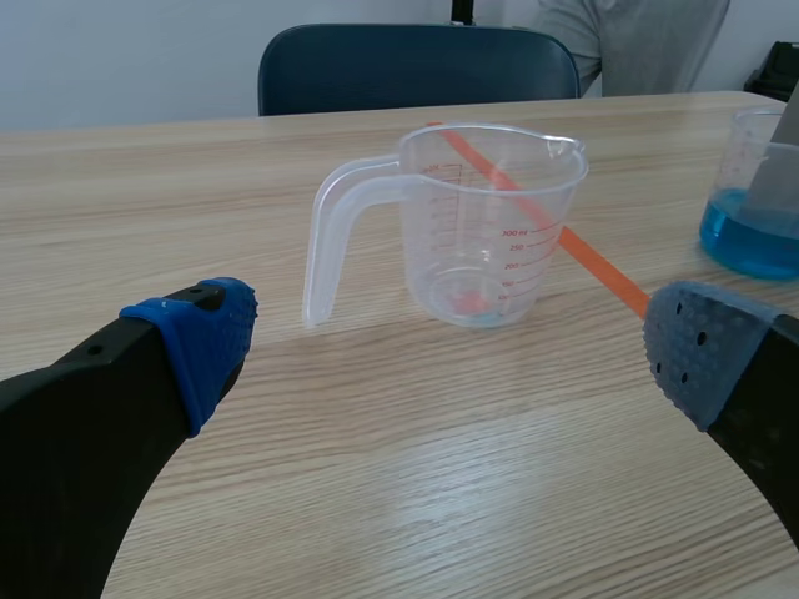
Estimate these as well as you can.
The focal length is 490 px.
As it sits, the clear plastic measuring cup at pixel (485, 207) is 9 centimetres tall.
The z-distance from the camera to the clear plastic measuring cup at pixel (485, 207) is 22 centimetres.
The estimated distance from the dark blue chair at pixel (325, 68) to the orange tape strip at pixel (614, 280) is 49 centimetres.
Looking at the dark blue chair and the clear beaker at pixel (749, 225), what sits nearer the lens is the clear beaker.
